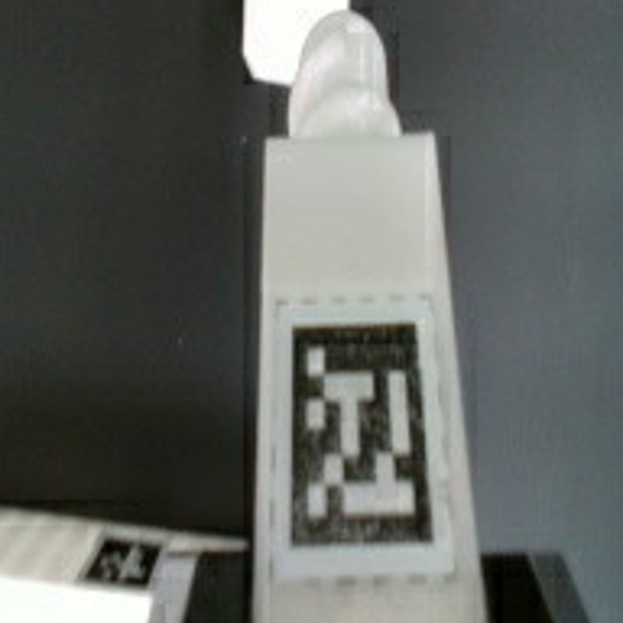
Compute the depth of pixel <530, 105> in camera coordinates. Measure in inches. Roughly 7.3 in
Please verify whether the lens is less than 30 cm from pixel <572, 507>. Yep
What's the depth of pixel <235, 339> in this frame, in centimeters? Roughly 18.9 cm
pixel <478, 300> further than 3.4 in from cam Yep
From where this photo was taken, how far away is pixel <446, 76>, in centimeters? Roughly 18.4 cm
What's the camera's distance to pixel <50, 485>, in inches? Roughly 7.5 in
